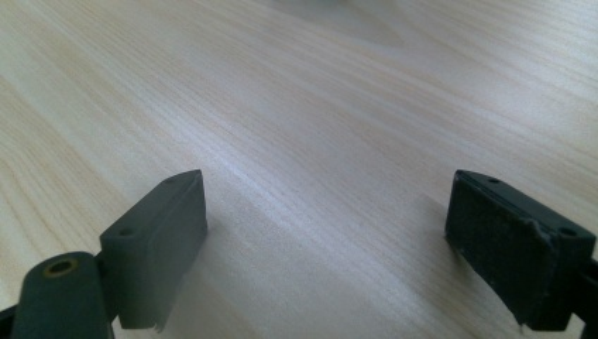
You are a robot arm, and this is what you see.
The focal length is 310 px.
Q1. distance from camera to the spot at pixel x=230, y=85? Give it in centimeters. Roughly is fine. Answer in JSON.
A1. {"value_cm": 14}

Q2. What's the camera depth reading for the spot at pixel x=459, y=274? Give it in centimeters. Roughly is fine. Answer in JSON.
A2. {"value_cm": 10}

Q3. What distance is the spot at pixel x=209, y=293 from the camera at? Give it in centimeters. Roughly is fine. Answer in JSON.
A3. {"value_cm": 10}

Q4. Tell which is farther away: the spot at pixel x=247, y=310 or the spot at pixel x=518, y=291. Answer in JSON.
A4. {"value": "spot at pixel x=247, y=310"}

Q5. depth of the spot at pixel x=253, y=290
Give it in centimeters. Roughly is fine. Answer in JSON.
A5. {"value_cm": 10}

